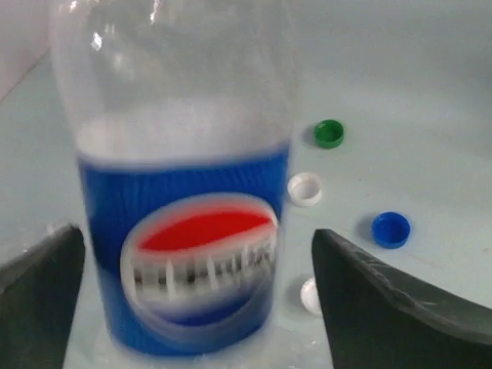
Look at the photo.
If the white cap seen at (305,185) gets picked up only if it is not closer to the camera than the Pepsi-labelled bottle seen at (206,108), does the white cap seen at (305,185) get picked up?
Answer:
yes
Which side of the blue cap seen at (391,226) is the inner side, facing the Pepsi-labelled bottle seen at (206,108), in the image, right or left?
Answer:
left
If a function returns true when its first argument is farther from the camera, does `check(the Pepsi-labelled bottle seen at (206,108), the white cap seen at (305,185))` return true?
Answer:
no
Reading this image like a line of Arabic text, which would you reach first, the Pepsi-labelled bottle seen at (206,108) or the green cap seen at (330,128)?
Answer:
the green cap
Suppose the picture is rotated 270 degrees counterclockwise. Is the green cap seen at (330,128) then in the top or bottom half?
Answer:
bottom
